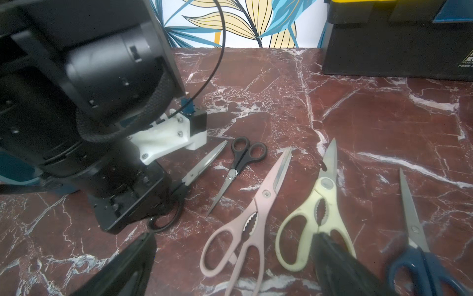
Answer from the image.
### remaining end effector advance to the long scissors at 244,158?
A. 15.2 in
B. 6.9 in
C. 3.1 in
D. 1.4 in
B. 6.9 in

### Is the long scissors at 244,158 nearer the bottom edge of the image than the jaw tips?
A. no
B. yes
A. no

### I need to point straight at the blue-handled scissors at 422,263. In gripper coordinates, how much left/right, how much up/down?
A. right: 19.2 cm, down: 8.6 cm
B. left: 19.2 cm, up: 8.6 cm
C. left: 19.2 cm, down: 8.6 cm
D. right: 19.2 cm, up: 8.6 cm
A. right: 19.2 cm, down: 8.6 cm

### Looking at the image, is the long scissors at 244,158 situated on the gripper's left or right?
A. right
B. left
A. right

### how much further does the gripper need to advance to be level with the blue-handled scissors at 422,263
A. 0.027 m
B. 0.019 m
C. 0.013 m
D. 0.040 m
D. 0.040 m

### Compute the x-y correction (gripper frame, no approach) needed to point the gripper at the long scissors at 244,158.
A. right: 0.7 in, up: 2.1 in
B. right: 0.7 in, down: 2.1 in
B. right: 0.7 in, down: 2.1 in

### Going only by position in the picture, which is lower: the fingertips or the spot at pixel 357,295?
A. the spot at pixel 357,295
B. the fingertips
A. the spot at pixel 357,295

